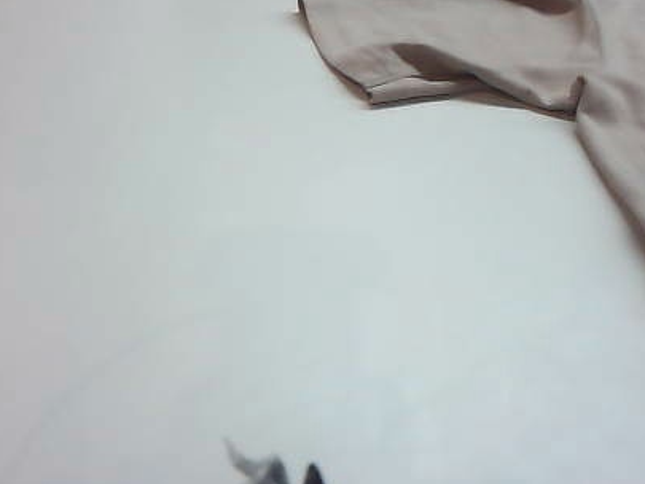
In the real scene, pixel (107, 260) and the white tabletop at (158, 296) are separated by 4cm, point to point.
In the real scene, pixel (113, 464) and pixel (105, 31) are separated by 37cm, point to point.
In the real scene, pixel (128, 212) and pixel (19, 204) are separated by 5cm, point to point.
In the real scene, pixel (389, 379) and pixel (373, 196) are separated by 12cm, point to point.
